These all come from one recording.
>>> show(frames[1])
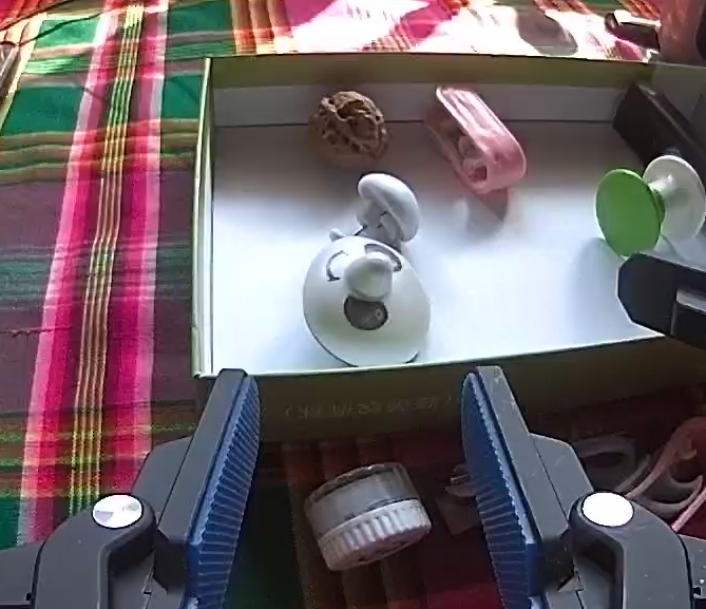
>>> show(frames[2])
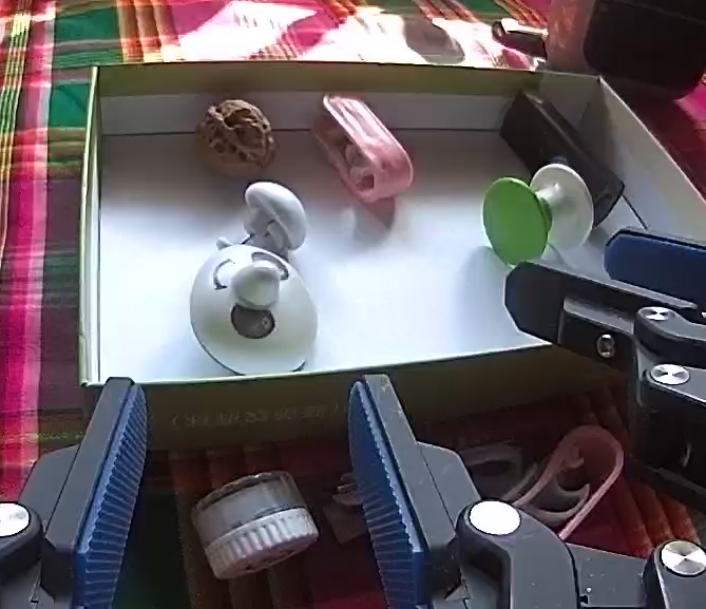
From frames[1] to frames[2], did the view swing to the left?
no
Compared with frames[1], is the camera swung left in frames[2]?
no
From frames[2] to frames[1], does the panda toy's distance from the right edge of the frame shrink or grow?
shrink
